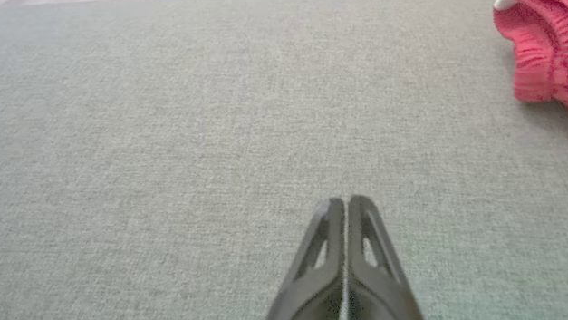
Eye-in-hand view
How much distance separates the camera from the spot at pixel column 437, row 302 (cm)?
15.0
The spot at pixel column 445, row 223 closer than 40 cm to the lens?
Yes
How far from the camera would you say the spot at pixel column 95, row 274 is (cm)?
17.9
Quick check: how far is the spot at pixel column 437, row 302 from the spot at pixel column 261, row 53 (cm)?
19.8
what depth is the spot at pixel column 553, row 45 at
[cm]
20.4
